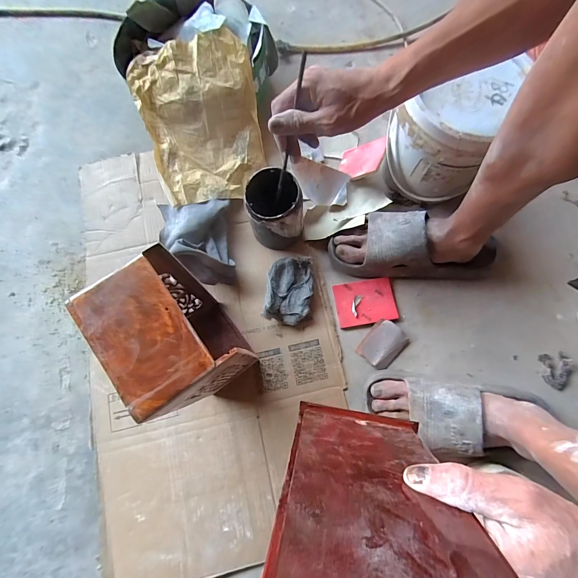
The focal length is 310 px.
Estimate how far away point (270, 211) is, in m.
0.47
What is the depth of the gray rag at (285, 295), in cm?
52.6
